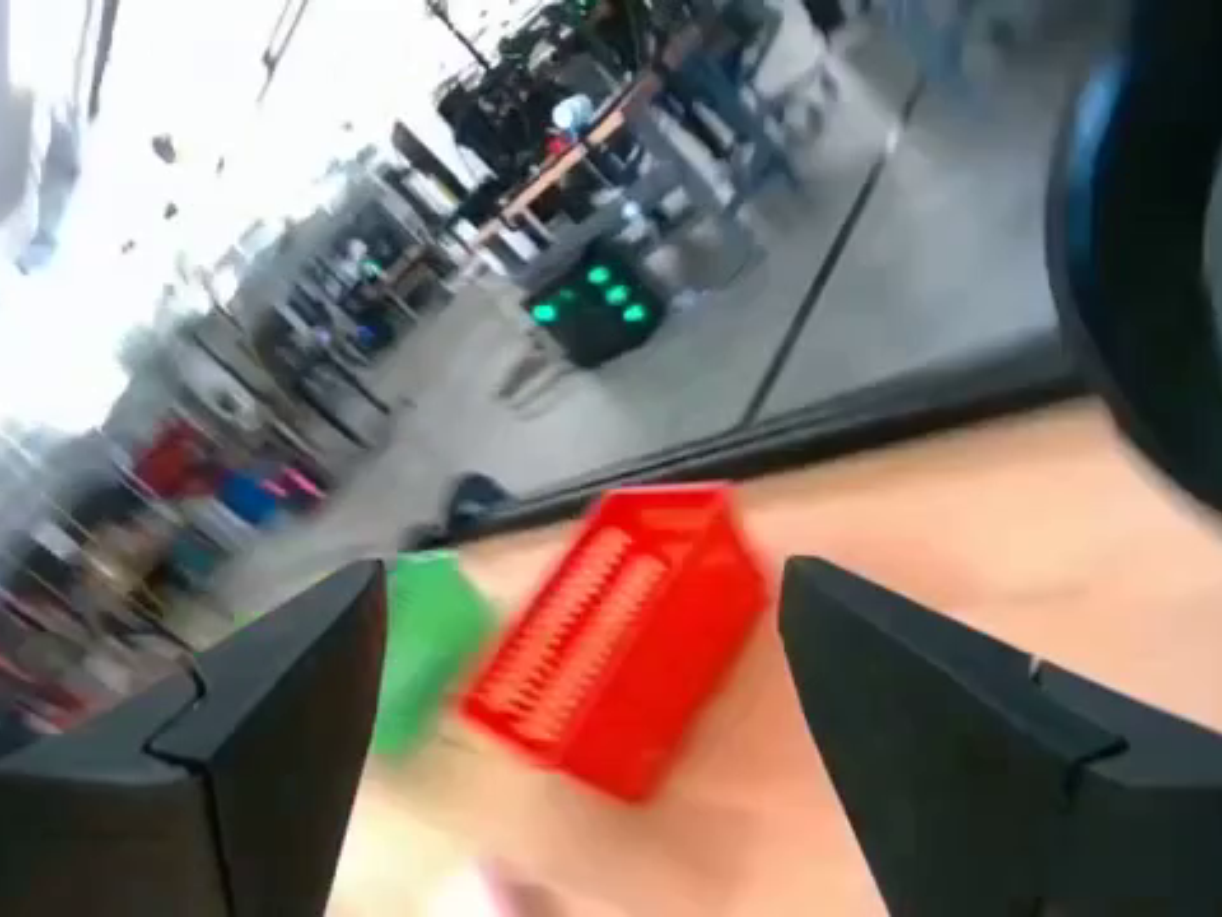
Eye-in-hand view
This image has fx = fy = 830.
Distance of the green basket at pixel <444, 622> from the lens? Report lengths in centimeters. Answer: 60.6 cm
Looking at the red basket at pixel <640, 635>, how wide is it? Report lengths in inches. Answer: 5.8 in
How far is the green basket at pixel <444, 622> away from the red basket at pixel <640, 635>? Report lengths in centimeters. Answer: 28.1 cm
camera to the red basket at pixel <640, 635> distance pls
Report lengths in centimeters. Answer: 35.0 cm
